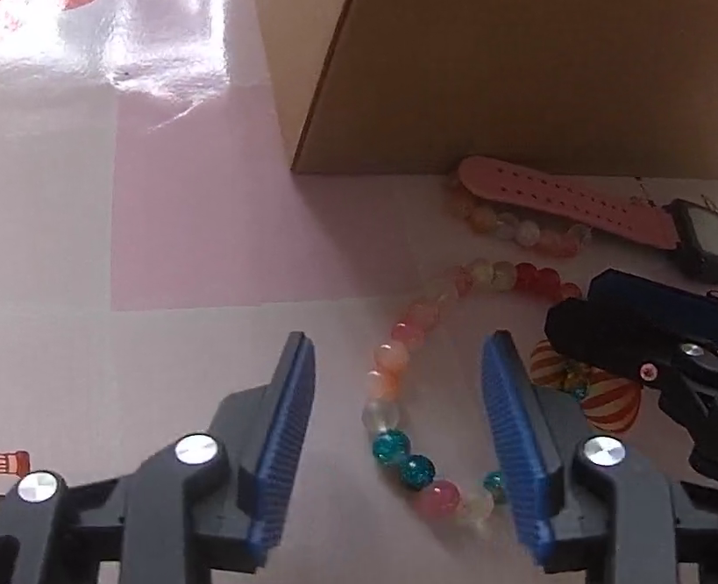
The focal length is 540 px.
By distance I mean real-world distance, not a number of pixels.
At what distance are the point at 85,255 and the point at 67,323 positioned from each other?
2.3 centimetres

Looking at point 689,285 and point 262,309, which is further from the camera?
point 689,285

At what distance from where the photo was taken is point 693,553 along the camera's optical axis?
0.061 m

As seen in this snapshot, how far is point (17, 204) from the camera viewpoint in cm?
14.5

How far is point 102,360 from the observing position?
0.134m

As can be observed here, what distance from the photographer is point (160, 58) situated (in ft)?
0.633

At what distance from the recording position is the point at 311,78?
0.153 metres

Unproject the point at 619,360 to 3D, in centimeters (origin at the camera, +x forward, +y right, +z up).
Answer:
(14.4, 7.5, -2.2)

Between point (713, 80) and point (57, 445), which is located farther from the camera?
point (713, 80)

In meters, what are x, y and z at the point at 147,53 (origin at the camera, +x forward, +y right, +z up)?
(0.192, -0.088, 0.094)

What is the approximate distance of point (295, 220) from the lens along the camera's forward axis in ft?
0.574

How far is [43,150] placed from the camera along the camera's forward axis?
0.157 m

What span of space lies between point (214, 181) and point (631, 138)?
178 millimetres

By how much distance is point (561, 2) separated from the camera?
132 millimetres

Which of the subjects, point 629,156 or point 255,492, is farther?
point 629,156

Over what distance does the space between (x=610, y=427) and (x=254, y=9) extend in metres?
0.233

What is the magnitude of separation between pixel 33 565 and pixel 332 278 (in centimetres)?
12.5

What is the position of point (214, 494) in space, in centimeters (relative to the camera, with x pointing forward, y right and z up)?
(7.5, -2.2, -3.1)

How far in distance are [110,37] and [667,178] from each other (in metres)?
0.289

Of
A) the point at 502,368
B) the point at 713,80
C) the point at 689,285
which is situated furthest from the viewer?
the point at 689,285

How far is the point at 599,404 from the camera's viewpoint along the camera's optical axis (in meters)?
0.172

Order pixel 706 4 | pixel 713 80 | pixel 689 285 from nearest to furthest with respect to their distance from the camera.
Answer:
1. pixel 706 4
2. pixel 713 80
3. pixel 689 285

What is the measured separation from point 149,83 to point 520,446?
7.13 inches
